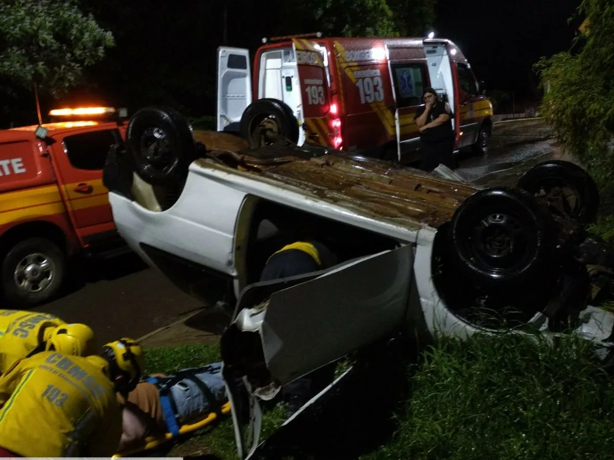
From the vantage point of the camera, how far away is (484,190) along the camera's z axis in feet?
10.3

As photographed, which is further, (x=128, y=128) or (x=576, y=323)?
(x=128, y=128)

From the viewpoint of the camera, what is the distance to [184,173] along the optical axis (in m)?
3.94

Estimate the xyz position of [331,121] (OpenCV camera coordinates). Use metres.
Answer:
(0.34, -1.49, 8.56)

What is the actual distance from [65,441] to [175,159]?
2132mm

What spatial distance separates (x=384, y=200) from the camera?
3.62m

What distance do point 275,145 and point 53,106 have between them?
24.1 ft

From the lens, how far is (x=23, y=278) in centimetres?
575

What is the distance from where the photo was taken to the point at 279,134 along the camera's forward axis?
527 centimetres

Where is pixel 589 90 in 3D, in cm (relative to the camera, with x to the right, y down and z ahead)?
(247, -122, 544)

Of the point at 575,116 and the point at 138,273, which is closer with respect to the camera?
the point at 575,116

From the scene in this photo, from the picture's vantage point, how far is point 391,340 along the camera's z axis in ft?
11.3

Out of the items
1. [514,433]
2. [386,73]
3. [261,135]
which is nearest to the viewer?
[514,433]

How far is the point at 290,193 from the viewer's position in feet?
11.6

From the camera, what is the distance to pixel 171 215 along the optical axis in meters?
4.05

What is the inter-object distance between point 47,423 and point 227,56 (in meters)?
7.58

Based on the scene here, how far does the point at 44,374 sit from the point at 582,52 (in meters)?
5.19

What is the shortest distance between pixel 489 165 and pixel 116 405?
1050 cm

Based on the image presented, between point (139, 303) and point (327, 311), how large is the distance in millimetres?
3350

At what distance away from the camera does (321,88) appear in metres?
8.39

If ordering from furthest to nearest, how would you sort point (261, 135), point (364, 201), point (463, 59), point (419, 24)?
point (419, 24)
point (463, 59)
point (261, 135)
point (364, 201)

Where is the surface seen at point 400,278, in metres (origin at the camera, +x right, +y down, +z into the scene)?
(0.48, 0.25, 3.21)

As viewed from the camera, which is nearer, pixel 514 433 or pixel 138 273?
pixel 514 433
